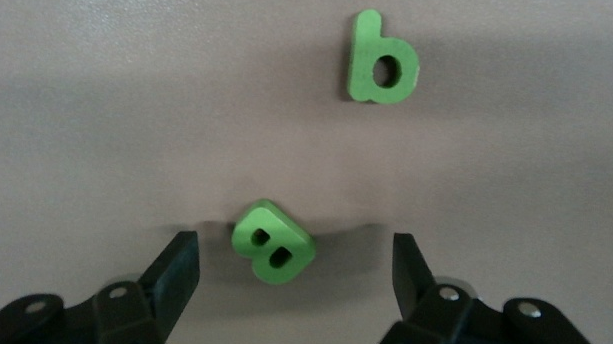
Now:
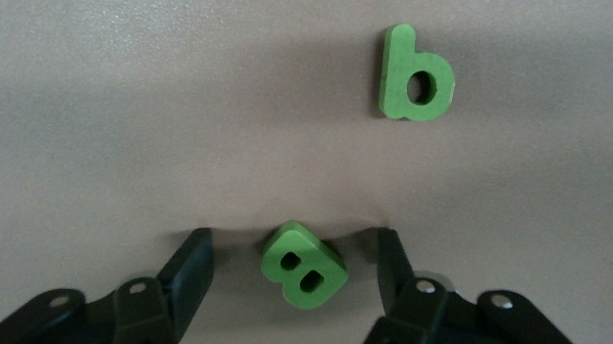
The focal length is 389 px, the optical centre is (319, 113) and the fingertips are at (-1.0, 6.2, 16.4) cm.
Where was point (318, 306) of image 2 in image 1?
[287, 281]
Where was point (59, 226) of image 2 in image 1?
[48, 218]
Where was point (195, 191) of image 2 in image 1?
[179, 184]
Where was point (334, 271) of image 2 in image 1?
[302, 248]
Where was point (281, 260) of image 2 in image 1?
[251, 236]
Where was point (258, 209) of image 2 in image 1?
[241, 199]
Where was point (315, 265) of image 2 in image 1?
[284, 242]
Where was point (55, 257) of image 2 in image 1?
[43, 246]
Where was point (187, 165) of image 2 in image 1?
[172, 158]
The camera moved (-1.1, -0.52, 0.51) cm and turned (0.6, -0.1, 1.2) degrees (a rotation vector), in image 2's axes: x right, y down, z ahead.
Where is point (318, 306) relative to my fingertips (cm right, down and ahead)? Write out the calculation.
Match in image 1: (287, 281)
Lens distortion: small
With the camera's turn undone = (287, 281) rotated by (-0.6, 0.1, -1.2) degrees = (291, 286)
Shift in x = 291 − 318 = -27 px
Pixels from centre = 291 − 319 = -28 px
Depth = (focal length × move right − pixels from centre × move ahead) / shift = (389 × (-1.1) − (-28) × 0.51) / (-27) = (-427.9 − (-14.28)) / (-27) = -413.62 / (-27) = 15.3 cm
Right of the camera = (x − centre x) × depth / focal length = (318 − 319) × 15.3 / 389 = 0.0 cm
Down from the camera = (y − centre y) × depth / focal length = (306 − 113) × 15.3 / 389 = 7.6 cm
Offset = (right, down, depth) − fingertips = (0.0, 7.6, 15.3) − (-1.0, 6.2, 16.4) = (1.0, 1.4, -1.1) cm
Between the fingers? maybe
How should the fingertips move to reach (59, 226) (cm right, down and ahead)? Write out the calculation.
Match in image 1: (48, 218)
Lens distortion: small
With the camera's turn undone = (48, 218) rotated by (-0.6, 0.1, -1.2) degrees = (51, 228)
Shift in x = 51 − 59 = -8 px, too small to triangulate
Depth by eye ≈ 14.9 cm
Right of the camera ≈ -10.1 cm
Down from the camera ≈ 4.4 cm
Offset = (right, down, depth) − fingertips = (-10.1, 4.4, 14.9) − (-1.0, 6.2, 16.4) = (-9.1, -1.8, -1.5) cm
Between the fingers? no
